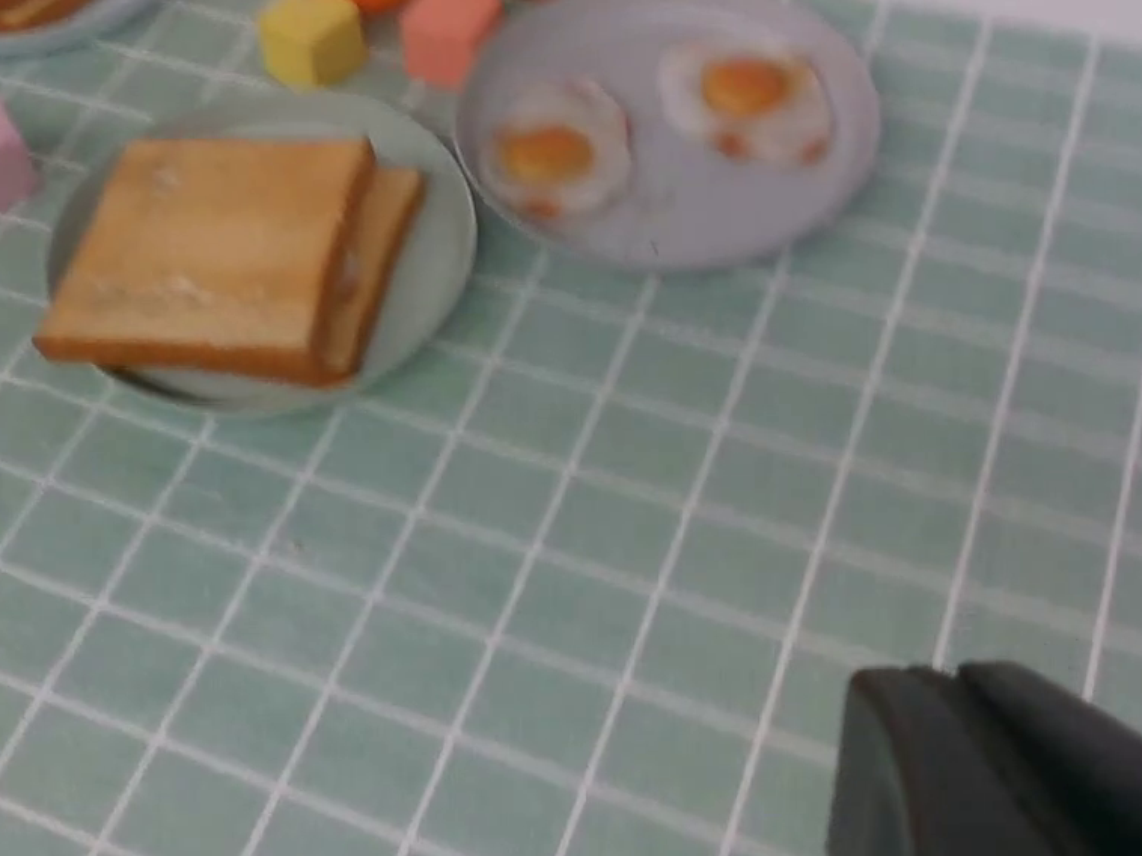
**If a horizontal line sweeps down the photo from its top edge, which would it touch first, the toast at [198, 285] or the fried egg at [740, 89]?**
the fried egg

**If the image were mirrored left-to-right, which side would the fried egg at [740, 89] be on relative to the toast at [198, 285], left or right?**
left

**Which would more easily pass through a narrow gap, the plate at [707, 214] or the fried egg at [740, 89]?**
the fried egg

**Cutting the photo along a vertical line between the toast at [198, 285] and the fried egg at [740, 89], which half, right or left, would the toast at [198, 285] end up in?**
left

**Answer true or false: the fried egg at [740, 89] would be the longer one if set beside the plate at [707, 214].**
false

